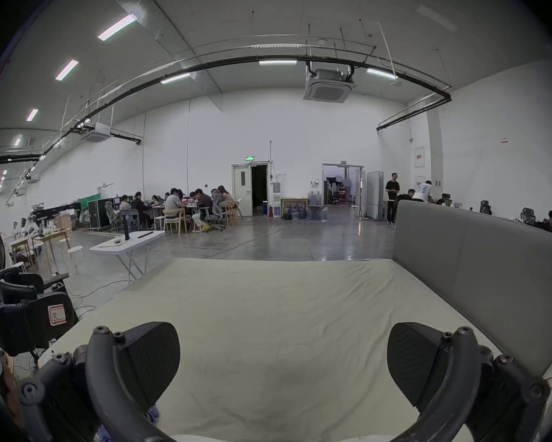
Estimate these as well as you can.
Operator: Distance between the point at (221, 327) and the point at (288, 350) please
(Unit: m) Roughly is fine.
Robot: 0.31 meters
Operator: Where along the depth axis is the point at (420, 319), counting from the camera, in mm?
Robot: Its depth is about 628 millimeters.
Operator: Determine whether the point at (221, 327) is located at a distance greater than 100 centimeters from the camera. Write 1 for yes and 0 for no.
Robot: 0
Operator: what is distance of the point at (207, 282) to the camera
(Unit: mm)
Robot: 1113 millimeters or so.
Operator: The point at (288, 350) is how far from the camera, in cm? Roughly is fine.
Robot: The point at (288, 350) sits about 58 centimeters away.
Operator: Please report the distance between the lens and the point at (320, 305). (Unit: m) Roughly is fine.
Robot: Its depth is about 0.87 meters.
